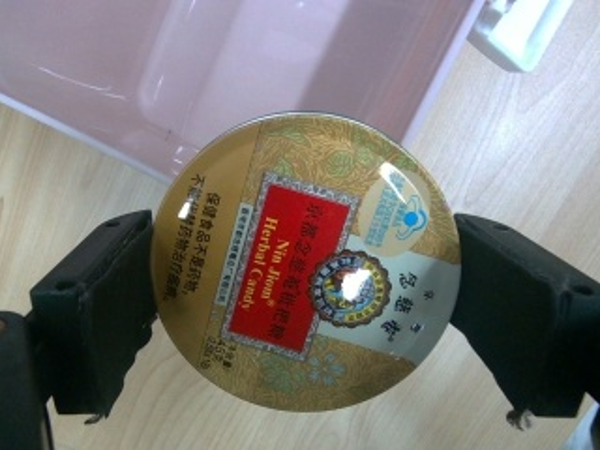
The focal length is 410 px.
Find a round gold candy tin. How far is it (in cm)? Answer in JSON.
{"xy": [308, 257], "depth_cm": 8.7}
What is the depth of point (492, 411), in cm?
25.6
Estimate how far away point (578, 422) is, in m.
0.248
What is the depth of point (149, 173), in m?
0.134
